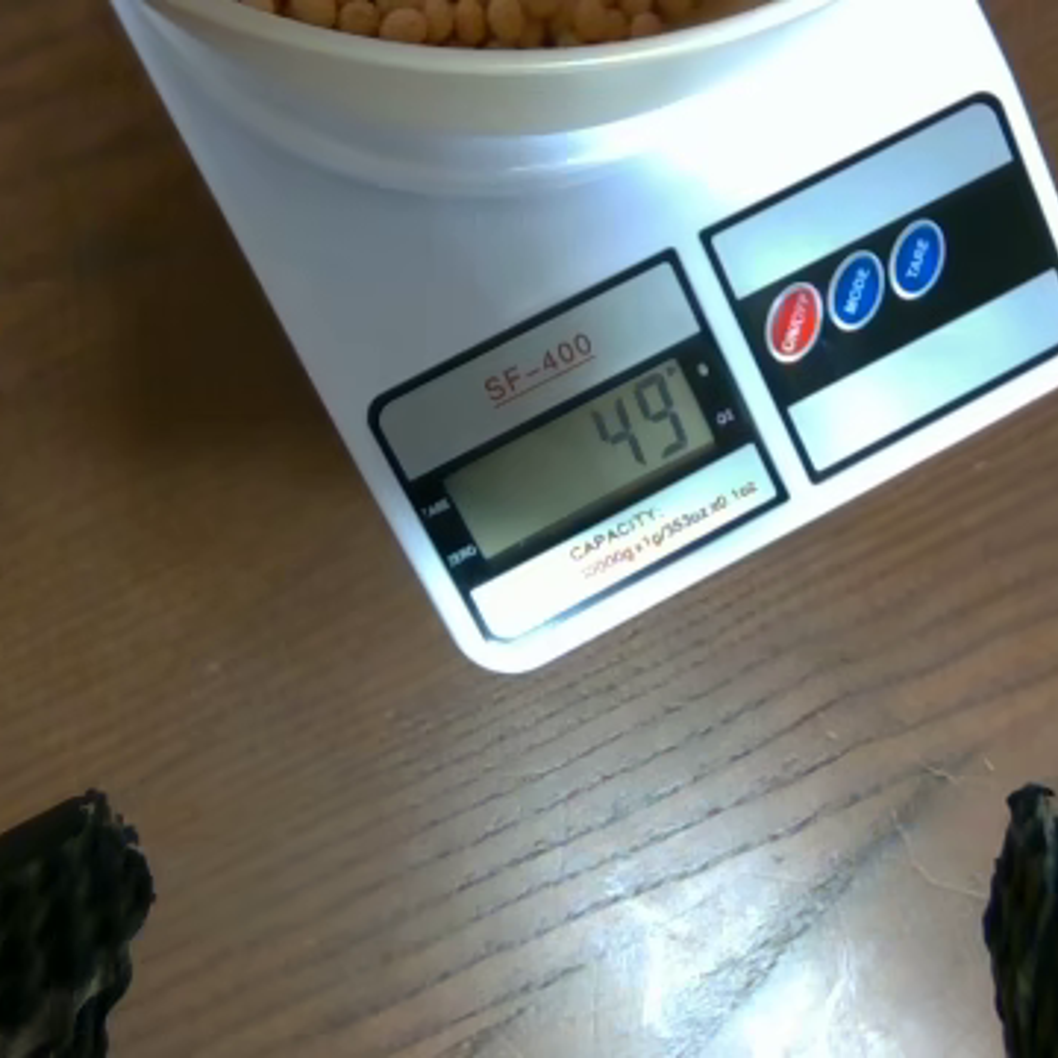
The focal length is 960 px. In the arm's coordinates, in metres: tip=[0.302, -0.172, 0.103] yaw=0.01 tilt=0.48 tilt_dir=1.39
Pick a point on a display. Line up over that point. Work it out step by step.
Display: pixel (636, 430)
Going straight down, the gripper lands at: (517, 696)
Offset right in the image ~ 0.023 m
Offset up in the image ~ 0.055 m
Image right, in the arm's axes = (cos(yaw), sin(yaw)) = (cos(0.01), sin(0.01)) = (1.000, 0.010)
Image up, in the arm's axes = (-sin(yaw), cos(yaw)) = (-0.010, 1.000)
Move = offset right * image right + offset up * image up = 0.023 * (1.000, 0.010) + 0.055 * (-0.010, 1.000) = (0.022, 0.055) m
Target = tip + move = (0.302, -0.172) + (0.022, 0.055) = (0.324, -0.117) m
Distance to move = sqrt(0.022**2 + 0.055**2) = 0.059 m
Lined up before moving (within 0.02 m)? 0.059 >= 0.02, so no
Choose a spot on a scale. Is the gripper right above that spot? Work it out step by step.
Scale: pixel (656, 321)
Going straight down, the gripper lands at: (517, 696)
Offset right in the image ~ 0.026 m
Offset up in the image ~ 0.076 m
Image right, in the arm's axes = (cos(yaw), sin(yaw)) = (cos(0.01), sin(0.01)) = (1.000, 0.010)
Image up, in the arm's axes = (-sin(yaw), cos(yaw)) = (-0.010, 1.000)
Move = offset right * image right + offset up * image up = 0.026 * (1.000, 0.010) + 0.076 * (-0.010, 1.000) = (0.025, 0.076) m
Target = tip + move = (0.302, -0.172) + (0.025, 0.076) = (0.327, -0.096) m
Distance to move = sqrt(0.025**2 + 0.076**2) = 0.080 m
Lined up (within 0.02 m)? 0.080 >= 0.02, so no
